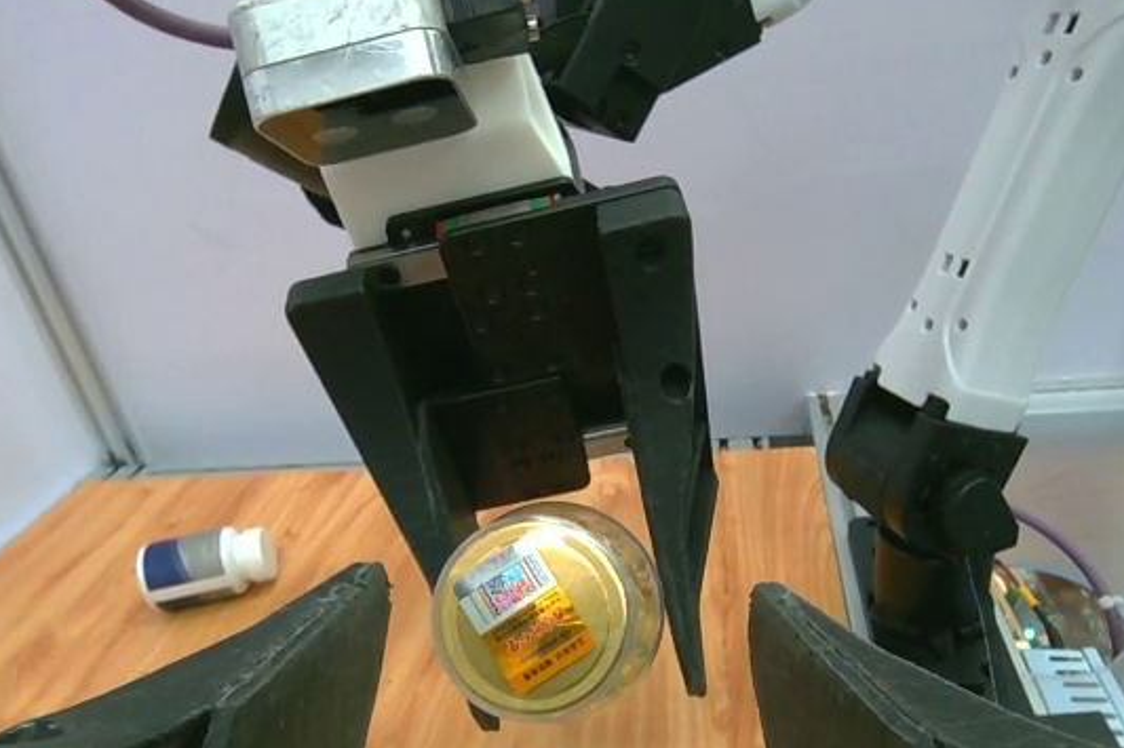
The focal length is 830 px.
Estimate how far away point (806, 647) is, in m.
0.111
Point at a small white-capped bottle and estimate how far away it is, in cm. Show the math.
Location: (192, 569)
Edges: (199, 533), (215, 599)
Span in pixels = sqrt((215 - 199)^2 + (599 - 533)^2) = 68 px
Physical span ≈ 4.9 cm
Depth = focal length * physical span / span in pixels = 830 * 4.9 / 68 = 59.8 cm
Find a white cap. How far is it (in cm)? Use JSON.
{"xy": [254, 548], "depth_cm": 60.1}
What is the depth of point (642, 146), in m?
0.669
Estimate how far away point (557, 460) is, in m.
0.254
